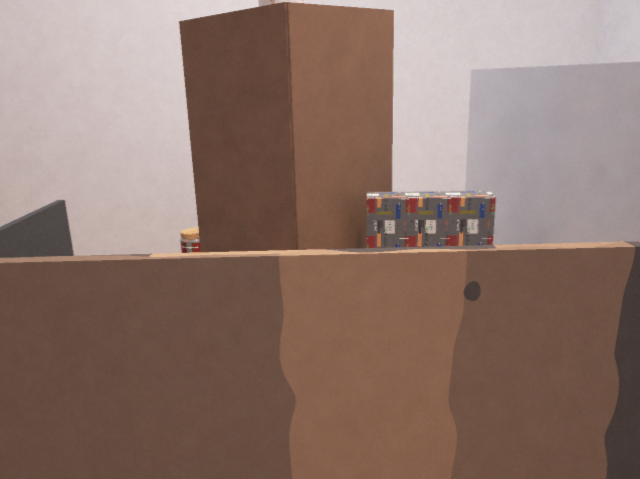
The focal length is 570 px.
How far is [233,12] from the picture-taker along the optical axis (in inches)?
34.48

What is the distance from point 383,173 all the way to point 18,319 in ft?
1.992

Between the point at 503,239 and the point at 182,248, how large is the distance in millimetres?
748

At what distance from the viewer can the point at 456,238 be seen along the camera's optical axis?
0.910 metres

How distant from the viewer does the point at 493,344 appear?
64.2cm

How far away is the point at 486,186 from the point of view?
135.1 centimetres

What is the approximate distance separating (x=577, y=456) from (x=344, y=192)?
0.497m

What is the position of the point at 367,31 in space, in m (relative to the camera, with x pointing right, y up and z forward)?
(0.073, 0.323, 0.903)

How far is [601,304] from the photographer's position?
2.062 feet

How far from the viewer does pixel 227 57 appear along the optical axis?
91.0 centimetres

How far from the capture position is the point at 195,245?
1383 millimetres

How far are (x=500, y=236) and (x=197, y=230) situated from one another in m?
0.711

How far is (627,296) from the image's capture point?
0.626m

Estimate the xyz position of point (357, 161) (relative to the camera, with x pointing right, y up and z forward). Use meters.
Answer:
(0.060, 0.128, 0.941)

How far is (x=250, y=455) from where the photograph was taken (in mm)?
683

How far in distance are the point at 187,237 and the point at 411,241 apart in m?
0.657

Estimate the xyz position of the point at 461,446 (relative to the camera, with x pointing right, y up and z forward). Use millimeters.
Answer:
(169, -247, 678)

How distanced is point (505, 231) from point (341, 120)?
50.6cm
